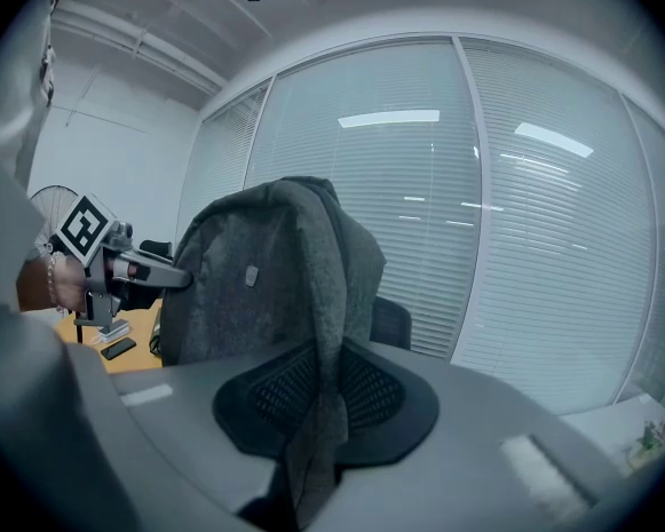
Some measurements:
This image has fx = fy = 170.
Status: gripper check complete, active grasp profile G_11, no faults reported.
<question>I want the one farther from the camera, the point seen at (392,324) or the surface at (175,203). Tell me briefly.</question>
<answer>It would be the surface at (175,203).</answer>
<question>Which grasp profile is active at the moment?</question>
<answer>The active grasp profile is G_11.</answer>
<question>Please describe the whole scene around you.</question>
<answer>A grey fabric backpack with dark mesh panels stands in front of you on a pale surface, with a gripper touching its left side. Behind it are large glass panels with white horizontal blinds and reflections of ceiling lights. On the left there is a wooden-topped table with a dark phone-like object on it, and part of a spoked wheel is visible near the white wall.</answer>
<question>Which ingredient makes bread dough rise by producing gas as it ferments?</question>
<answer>Yeast</answer>
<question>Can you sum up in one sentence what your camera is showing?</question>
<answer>A grey backpack stands in an office-like room while a hand-held gripper with a black-and-white marker reaches toward it from the left.</answer>
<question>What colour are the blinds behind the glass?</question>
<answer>The blinds are white.</answer>
